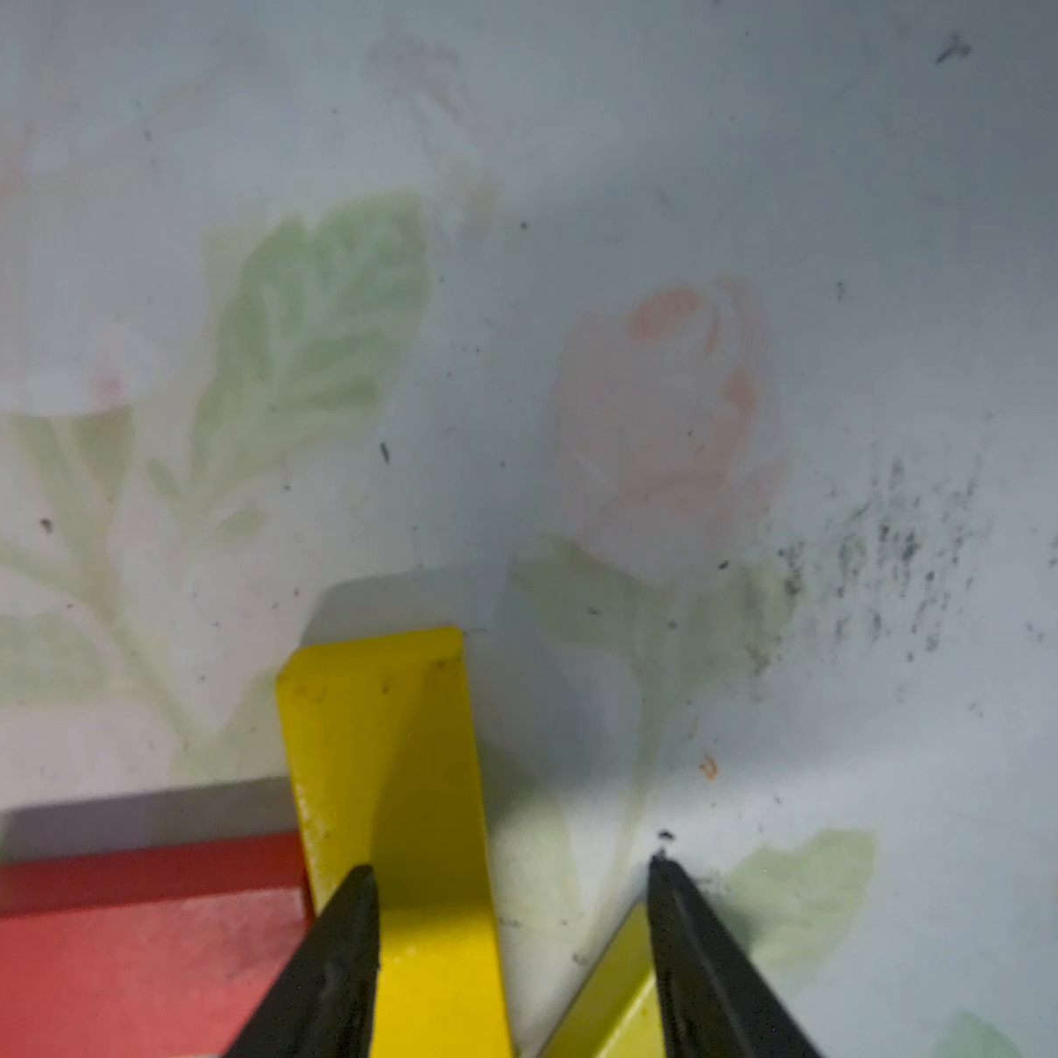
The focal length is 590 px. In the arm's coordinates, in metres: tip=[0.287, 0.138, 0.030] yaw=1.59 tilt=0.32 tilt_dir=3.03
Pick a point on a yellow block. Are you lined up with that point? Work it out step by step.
Yellow block: pixel (376, 718)
Going straight down, the gripper lands at: (496, 866)
Gap right in the picture ≈ -0.019 m
Gap up in the picture ≈ 0.024 m
Picture right, in the arm's axes = (cos(yaw), sin(yaw)) = (cos(1.59), sin(1.59)) = (-0.019, 1.000)
Picture up, in the arm's axes = (-sin(yaw), cos(yaw)) = (-1.000, -0.019)
Move = gap right · picture right + gap up · picture up = -0.019 · (-0.019, 1.000) + 0.024 · (-1.000, -0.019) = (-0.024, -0.019) m
Goal = tip + move = (0.287, 0.138) + (-0.024, -0.019) = (0.263, 0.119) m
Distance to move = √((-0.024)² + (-0.019)²) = 0.031 m
Lined up (within 0.02 m)? 0.031 ≥ 0.02, so no
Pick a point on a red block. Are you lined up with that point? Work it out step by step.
Red block: pixel (117, 953)
Going straight down, the gripper lands at: (496, 866)
Gap right in the picture ≈ -0.062 m
Gap up in the picture ≈ -0.014 m
Picture right, in the arm's axes = (cos(yaw), sin(yaw)) = (cos(1.59), sin(1.59)) = (-0.019, 1.000)
Picture up, in the arm's axes = (-sin(yaw), cos(yaw)) = (-1.000, -0.019)
Move = gap right · picture right + gap up · picture up = -0.062 · (-0.019, 1.000) + (-0.014) · (-1.000, -0.019) = (0.015, -0.062) m
Goal = tip + move = (0.287, 0.138) + (0.015, -0.062) = (0.302, 0.076) m
Distance to move = √(0.015² + (-0.062)²) = 0.064 m
Lined up (within 0.02 m)? 0.064 ≥ 0.02, so no
